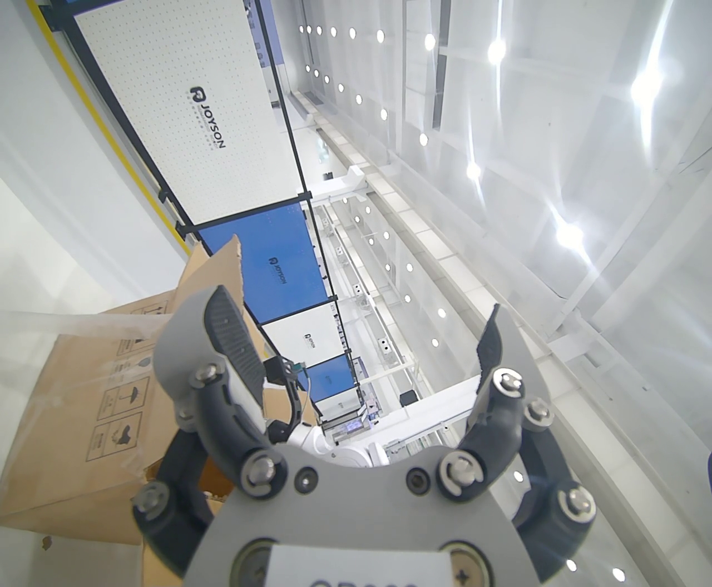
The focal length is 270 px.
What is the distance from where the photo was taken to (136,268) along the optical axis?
1552 millimetres

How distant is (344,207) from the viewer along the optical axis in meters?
8.573

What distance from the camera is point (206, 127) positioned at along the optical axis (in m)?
1.884

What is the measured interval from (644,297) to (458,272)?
3.146 metres

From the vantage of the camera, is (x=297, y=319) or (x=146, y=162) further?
(x=297, y=319)

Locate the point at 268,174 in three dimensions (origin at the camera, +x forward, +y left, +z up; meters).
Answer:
(2.269, 0.819, 1.038)

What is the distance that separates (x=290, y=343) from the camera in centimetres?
407.7

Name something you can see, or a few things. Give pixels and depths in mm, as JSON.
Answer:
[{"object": "box", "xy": [94, 399], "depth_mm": 255}]

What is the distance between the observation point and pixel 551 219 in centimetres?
417.2

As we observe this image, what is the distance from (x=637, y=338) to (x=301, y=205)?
183.04 inches

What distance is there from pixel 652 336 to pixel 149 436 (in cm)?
493.5

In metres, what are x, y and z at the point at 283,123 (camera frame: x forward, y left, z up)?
(2.154, 0.662, 1.412)

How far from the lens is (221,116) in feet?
6.149

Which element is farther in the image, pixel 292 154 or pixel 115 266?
pixel 292 154

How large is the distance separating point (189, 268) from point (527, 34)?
508.6cm

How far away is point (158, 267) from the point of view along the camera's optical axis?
5.898ft

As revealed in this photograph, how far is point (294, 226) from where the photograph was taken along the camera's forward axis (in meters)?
2.709

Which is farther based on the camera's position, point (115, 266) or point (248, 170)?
point (248, 170)
